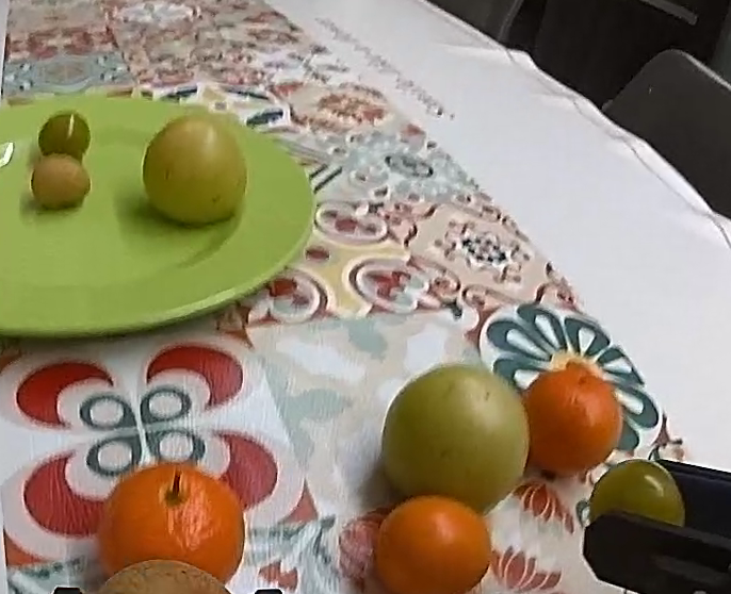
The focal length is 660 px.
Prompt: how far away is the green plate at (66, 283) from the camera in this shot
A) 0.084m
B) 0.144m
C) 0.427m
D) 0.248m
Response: D)

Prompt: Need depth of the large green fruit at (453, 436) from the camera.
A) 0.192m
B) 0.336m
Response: A)

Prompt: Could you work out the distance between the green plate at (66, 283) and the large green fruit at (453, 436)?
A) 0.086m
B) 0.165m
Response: B)

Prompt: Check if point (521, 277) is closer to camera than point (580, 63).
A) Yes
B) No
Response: A)

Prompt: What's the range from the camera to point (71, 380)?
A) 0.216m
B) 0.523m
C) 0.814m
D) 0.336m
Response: A)

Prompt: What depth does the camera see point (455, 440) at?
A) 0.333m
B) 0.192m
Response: B)

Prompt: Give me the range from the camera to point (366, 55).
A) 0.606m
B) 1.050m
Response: A)

